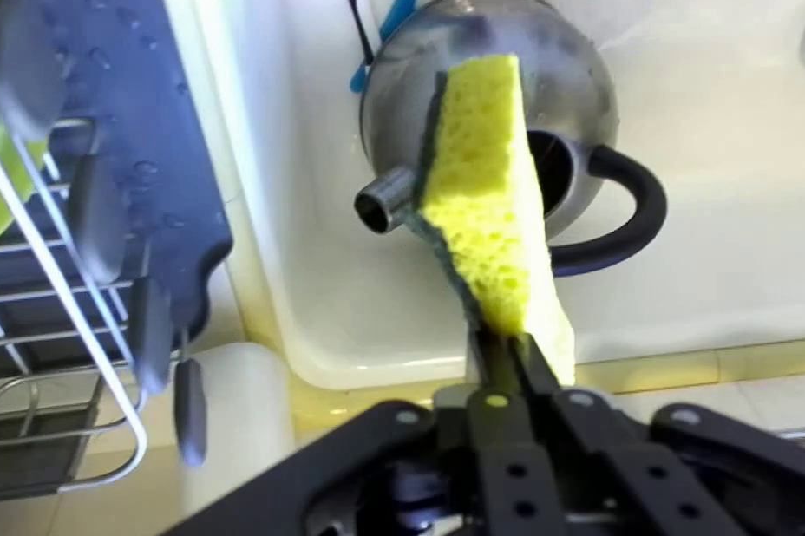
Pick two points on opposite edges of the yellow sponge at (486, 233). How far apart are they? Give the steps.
Physical span ≈ 7.3 cm
Edges: (453, 67), (507, 336)
Apparent span = √((507 - 453)² + (336 - 67)²) = 274 px
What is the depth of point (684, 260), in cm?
55.3
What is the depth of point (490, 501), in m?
0.090
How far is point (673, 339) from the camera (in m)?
0.511
